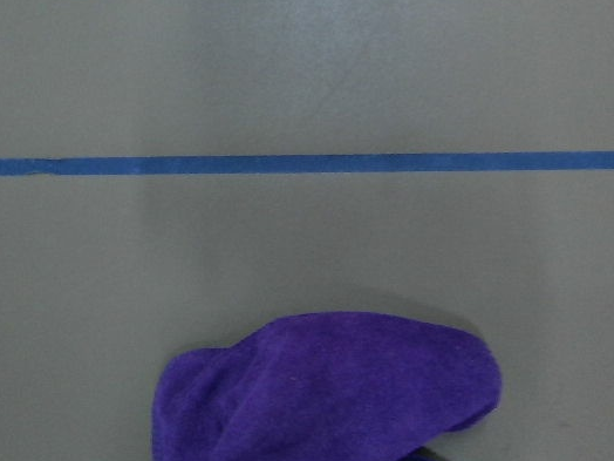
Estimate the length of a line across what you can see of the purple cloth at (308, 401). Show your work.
True size: about 16.9 cm
Opposite edges: (155, 401), (497, 401)
Size in the image = 497 - 155 = 342 px
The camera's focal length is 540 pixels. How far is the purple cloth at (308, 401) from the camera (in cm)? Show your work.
Depth = focal length * true size / size in the image = 540 * 16.9 / 342 = 26.7 cm
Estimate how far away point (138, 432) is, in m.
0.29
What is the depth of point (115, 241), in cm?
30.0
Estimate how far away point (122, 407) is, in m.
0.29
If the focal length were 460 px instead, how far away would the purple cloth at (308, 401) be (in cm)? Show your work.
Depth = focal length * true size / size in the image = 460 * 16.9 / 342 = 22.7 cm
